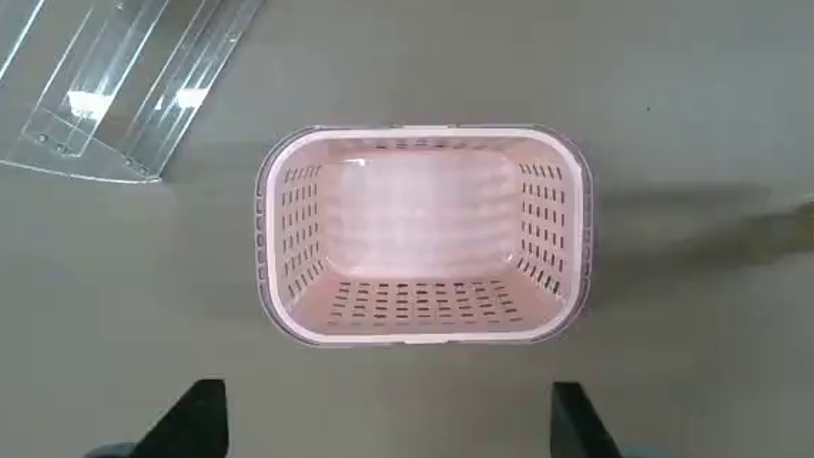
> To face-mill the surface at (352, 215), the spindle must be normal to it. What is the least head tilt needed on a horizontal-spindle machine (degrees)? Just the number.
89
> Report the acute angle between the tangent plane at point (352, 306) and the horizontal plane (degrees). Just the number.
85
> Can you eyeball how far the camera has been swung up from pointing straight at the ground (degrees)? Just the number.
9
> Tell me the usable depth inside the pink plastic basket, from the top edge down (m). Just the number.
0.17
